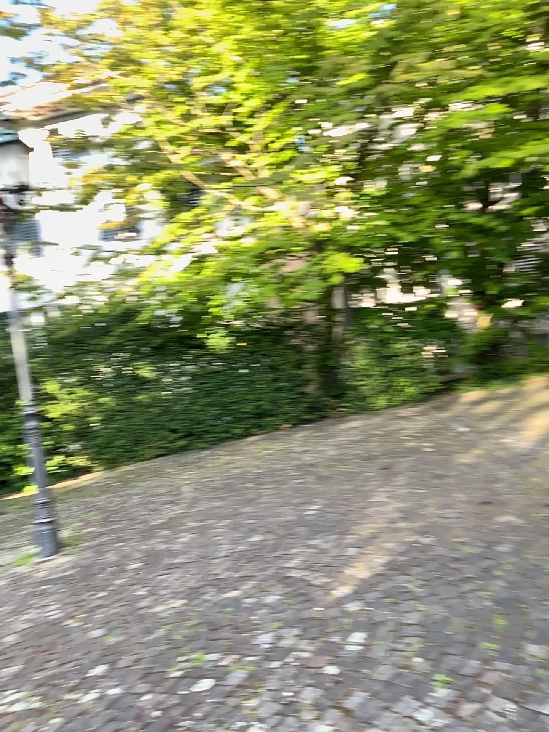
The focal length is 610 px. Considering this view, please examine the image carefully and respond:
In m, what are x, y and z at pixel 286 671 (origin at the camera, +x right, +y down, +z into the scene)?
(0.05, 1.26, 2.45)

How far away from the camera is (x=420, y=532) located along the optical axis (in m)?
3.73

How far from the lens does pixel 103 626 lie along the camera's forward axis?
326 cm

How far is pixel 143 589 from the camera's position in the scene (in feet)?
12.2

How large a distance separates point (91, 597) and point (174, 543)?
91 centimetres

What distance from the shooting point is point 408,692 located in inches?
84.3

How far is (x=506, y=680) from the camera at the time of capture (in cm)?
211

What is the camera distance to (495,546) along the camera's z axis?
10.7 feet

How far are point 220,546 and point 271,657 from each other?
1.75 metres

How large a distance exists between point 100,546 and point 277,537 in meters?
1.65

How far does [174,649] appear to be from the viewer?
9.28ft

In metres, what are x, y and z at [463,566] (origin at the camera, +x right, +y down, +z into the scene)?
(0.96, 1.05, 3.08)

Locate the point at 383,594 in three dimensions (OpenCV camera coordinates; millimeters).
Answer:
(531, 1143, 2934)

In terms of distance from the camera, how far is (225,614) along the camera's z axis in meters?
3.11

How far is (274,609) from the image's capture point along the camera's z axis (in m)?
3.06
